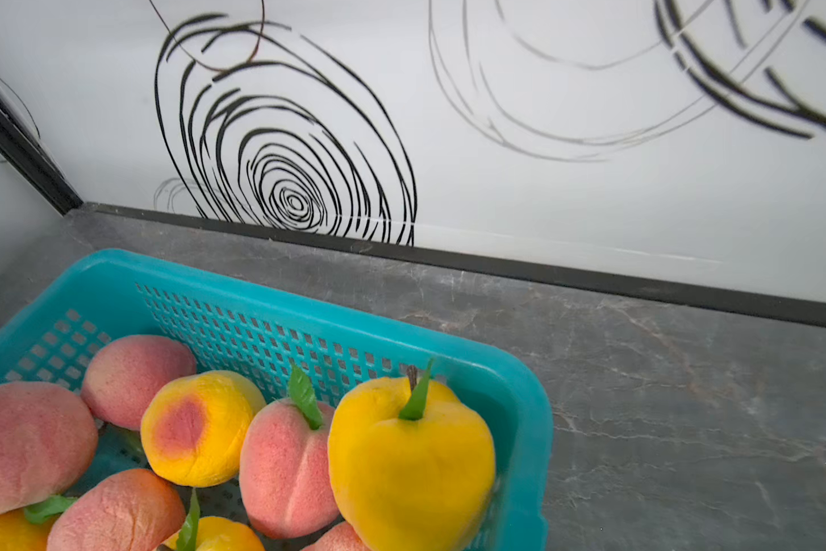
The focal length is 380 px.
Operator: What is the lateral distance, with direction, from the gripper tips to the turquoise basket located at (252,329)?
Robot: 8.4 cm left.
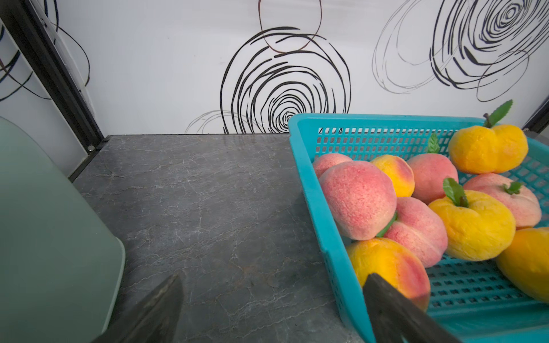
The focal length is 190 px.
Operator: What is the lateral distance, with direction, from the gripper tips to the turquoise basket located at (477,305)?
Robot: 22.1 cm right.
